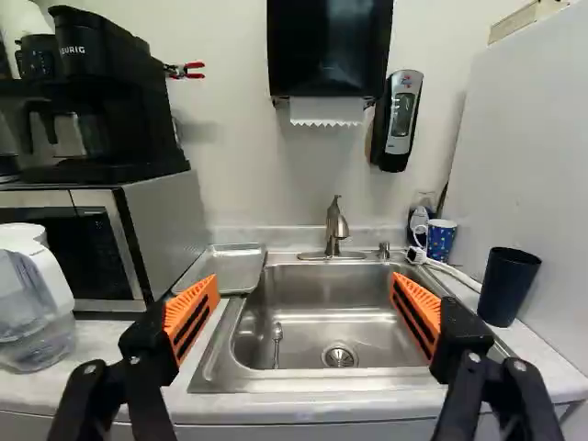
**Question:** how long the taller dark blue cup is?
**Answer:** Looks like 18.3 cm.

**Question:** Which is nearer to the camera, would you say: the metal tray or the microwave?
**Answer:** It looks like the microwave is nearer.

